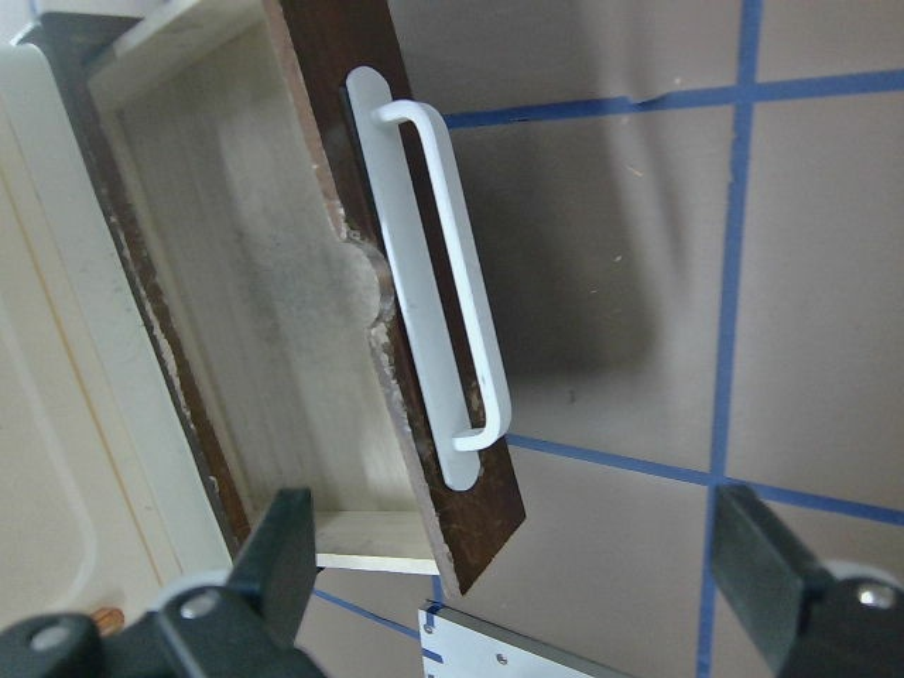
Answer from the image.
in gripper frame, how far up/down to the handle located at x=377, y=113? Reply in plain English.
For the arm to point straight at the handle located at x=377, y=113, its up/down shift in the gripper frame is 0.106 m up.
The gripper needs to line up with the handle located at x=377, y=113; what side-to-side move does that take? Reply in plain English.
From here, 0.052 m left.
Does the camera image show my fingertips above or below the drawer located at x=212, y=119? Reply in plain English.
In the camera image, the fingertips are below the drawer located at x=212, y=119.
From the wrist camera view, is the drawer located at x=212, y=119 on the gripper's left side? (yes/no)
Yes
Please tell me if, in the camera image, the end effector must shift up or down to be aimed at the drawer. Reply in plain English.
It has to go up to point at the drawer.
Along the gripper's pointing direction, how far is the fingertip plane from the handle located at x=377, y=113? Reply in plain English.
0.151 m forward.
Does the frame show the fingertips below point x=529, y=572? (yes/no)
No.
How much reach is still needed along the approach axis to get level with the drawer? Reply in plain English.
Roughly 0.243 m.
